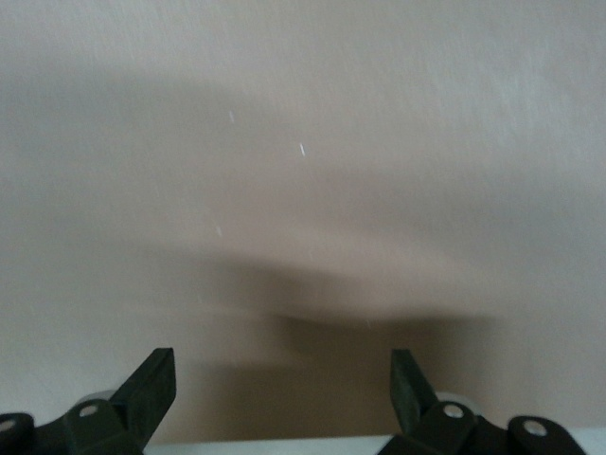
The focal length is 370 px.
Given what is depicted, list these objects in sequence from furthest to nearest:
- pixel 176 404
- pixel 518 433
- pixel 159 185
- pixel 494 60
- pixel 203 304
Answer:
pixel 176 404, pixel 203 304, pixel 159 185, pixel 494 60, pixel 518 433

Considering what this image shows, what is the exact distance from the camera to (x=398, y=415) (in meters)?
0.139

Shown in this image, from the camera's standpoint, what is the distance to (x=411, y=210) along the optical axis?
18.2 cm

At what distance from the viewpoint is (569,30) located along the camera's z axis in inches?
6.04

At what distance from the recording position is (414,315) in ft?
0.665

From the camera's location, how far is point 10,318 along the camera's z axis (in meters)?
0.208

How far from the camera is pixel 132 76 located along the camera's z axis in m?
0.163

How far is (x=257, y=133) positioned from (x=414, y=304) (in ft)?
0.401

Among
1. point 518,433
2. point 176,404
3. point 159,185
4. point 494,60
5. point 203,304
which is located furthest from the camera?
point 176,404

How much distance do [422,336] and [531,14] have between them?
0.162m

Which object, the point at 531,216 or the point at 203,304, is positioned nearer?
the point at 531,216

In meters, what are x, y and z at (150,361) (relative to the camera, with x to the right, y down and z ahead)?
(-0.059, 0.049, 0.138)

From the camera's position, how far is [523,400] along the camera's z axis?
223 mm

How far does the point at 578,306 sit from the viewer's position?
199 millimetres

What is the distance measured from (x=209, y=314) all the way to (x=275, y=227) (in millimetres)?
64

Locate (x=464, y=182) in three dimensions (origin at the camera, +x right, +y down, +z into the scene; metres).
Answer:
(0.076, -0.024, 0.176)

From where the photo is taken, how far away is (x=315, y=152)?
0.173m

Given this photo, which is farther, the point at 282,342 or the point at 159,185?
the point at 282,342

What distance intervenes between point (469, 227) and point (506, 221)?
18mm

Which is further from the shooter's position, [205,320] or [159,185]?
[205,320]

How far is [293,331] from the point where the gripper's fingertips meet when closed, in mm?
44

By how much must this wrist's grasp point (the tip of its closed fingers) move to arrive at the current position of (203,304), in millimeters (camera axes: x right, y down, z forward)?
(-47, -22, 38)

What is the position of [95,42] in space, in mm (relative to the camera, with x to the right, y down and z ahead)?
(-92, -82, 158)

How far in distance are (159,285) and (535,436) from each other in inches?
6.92

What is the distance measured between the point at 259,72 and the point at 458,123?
3.65 inches

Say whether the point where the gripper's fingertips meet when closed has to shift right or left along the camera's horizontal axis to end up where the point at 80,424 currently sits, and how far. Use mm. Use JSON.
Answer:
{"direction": "left", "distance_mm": 53}

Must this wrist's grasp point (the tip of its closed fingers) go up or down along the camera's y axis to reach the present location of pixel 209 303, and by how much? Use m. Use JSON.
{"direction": "up", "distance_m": 0.022}
